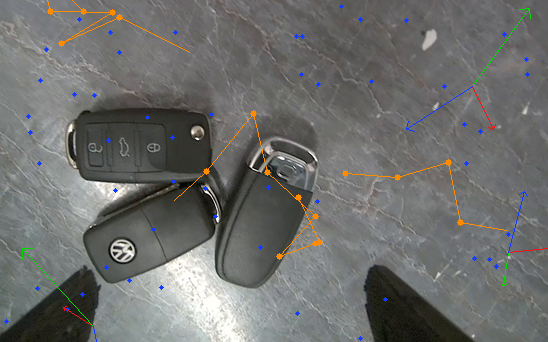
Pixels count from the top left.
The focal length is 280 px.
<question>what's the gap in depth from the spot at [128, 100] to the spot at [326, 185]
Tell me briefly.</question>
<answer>The spot at [326, 185] sits 3.8 centimeters further back.</answer>
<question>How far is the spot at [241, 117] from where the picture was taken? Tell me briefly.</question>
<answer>The depth is 14.4 centimeters.</answer>
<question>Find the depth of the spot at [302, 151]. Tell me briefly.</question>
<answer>The depth is 14.7 centimeters.</answer>
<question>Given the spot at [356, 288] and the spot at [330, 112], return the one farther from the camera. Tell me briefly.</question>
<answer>That would be the spot at [356, 288].</answer>
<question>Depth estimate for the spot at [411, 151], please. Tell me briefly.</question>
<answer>Roughly 17.1 centimeters from the viewpoint.</answer>
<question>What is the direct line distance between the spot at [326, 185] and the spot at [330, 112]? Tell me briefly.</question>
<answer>The distance is about 3.9 centimeters.</answer>
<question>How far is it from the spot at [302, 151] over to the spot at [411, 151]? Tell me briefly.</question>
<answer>About 6.7 centimeters apart.</answer>
